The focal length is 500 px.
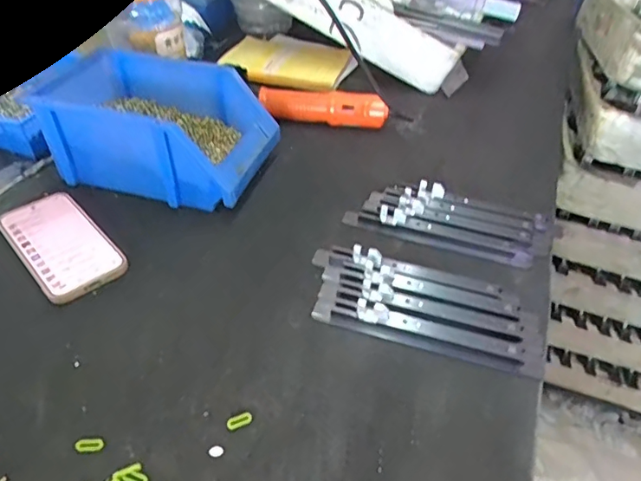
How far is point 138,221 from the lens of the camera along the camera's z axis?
0.562 m

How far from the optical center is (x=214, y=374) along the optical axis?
0.423m

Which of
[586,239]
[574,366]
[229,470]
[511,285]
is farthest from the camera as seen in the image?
[574,366]

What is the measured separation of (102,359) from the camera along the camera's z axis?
0.435 meters

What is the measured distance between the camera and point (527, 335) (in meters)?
0.448

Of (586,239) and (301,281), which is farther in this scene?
(586,239)

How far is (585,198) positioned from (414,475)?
0.633 meters

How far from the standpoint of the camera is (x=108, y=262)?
19.96 inches

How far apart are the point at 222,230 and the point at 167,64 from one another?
9.13 inches

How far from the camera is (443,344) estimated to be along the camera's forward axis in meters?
0.441

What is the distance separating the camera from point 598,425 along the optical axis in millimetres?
1141

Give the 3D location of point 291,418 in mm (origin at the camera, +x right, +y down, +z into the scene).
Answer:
(-23, 141, 399)

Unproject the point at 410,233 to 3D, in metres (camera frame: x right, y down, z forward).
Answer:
(0.099, -0.008, 0.550)

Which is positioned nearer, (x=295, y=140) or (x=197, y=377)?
(x=197, y=377)

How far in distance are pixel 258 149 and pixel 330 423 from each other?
1.107 feet

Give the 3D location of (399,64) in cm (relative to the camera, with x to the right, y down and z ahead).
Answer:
(12.4, -27.6, 77.9)

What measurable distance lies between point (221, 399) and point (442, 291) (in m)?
0.223

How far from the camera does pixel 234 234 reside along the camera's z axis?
0.565 m

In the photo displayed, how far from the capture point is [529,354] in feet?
1.428

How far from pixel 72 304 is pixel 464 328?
36.7 centimetres

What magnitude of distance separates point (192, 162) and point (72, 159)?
0.162 meters

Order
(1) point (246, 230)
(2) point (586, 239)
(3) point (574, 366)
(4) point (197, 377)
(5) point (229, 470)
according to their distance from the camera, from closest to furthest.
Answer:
1. (5) point (229, 470)
2. (4) point (197, 377)
3. (1) point (246, 230)
4. (2) point (586, 239)
5. (3) point (574, 366)

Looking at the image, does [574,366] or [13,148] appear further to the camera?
[574,366]
